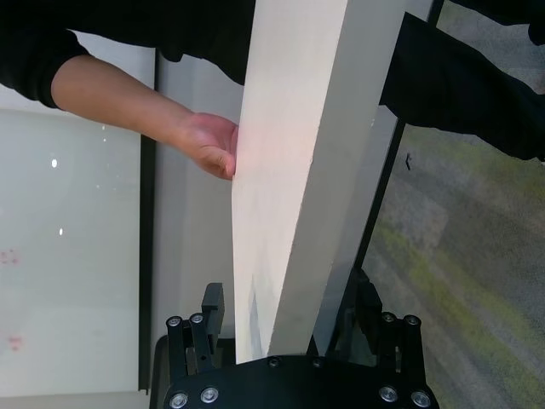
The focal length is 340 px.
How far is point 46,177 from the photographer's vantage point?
1.226 m

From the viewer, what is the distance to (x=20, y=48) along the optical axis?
468 mm

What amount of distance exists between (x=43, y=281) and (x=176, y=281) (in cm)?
54.1

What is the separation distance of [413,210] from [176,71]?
1027 millimetres

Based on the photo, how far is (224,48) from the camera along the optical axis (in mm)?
562

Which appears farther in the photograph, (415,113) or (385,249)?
(385,249)

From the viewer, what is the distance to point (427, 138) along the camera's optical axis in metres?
1.257

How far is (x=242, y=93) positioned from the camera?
1240mm

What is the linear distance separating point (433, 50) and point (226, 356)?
4.923 ft

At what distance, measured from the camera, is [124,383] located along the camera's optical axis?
1.707 meters

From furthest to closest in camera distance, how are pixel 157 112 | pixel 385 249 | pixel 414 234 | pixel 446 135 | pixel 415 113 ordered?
1. pixel 385 249
2. pixel 414 234
3. pixel 446 135
4. pixel 415 113
5. pixel 157 112

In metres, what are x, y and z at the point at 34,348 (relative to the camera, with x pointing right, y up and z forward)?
(-1.071, -0.644, 1.514)

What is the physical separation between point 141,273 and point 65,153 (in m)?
0.569

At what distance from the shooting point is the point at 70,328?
1.507 m

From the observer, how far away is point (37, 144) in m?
1.176

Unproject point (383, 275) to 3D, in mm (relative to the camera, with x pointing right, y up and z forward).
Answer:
(511, -300, 1481)

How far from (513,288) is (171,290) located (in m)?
1.289

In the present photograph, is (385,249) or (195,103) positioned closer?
(195,103)

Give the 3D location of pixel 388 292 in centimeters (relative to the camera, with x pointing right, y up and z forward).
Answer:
(51.5, -36.3, 142.8)

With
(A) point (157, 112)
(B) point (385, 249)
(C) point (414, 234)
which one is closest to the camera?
(A) point (157, 112)

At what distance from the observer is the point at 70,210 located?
50.83 inches

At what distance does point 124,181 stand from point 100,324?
2.347 ft

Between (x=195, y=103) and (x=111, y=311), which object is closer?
(x=195, y=103)
